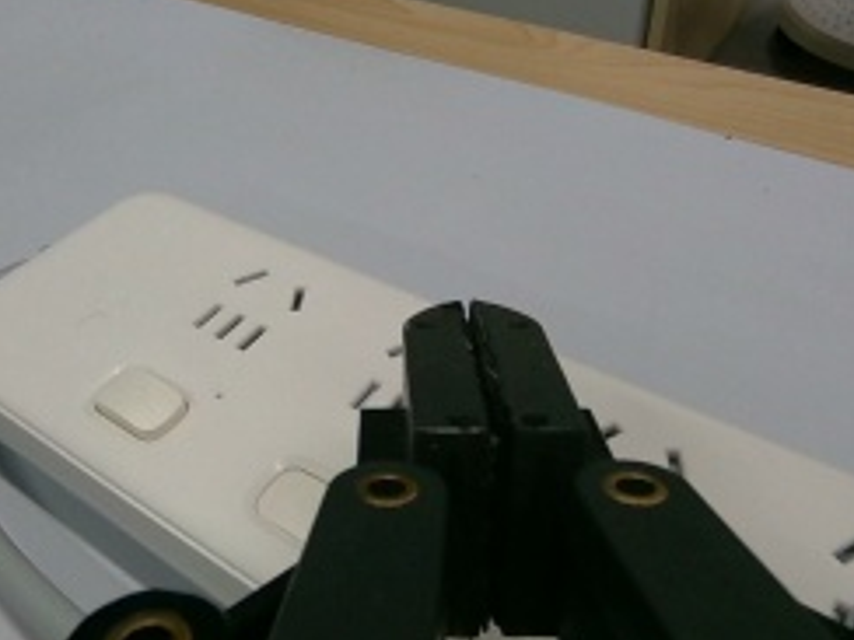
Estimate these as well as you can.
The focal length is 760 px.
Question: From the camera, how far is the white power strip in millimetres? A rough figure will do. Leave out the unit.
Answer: 152

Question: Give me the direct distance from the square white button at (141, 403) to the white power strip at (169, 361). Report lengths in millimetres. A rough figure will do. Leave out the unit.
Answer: 13

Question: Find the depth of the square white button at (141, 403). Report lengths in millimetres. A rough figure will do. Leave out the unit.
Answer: 142

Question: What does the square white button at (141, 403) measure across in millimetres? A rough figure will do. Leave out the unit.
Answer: 11

